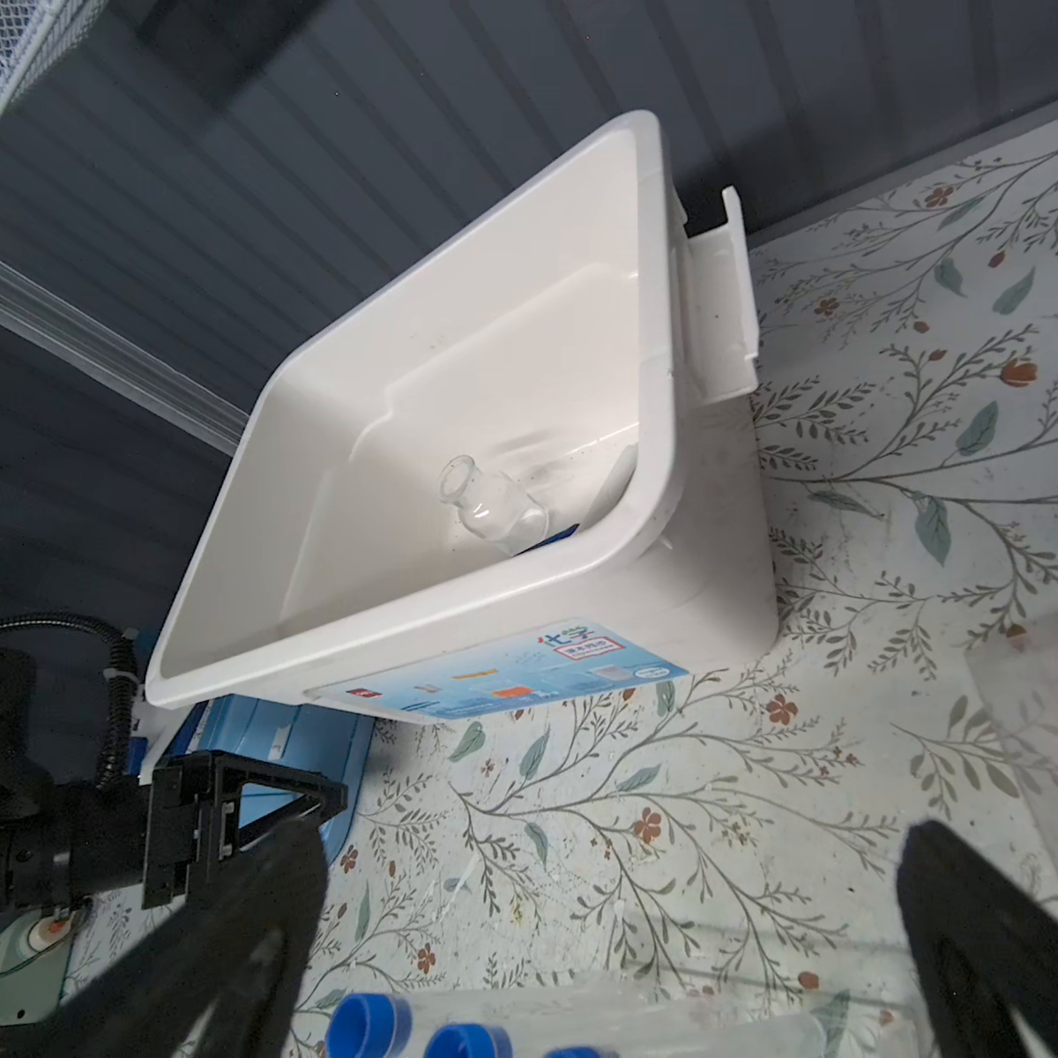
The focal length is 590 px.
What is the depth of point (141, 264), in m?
0.637
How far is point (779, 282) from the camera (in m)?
0.428
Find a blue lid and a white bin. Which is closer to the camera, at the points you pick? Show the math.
Blue lid: pixel (376, 1023), depth ~ 16.2 cm
White bin: pixel (564, 339), depth ~ 37.7 cm
Comparison: 16.2 < 37.7
Closer: blue lid
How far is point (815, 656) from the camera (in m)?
0.299
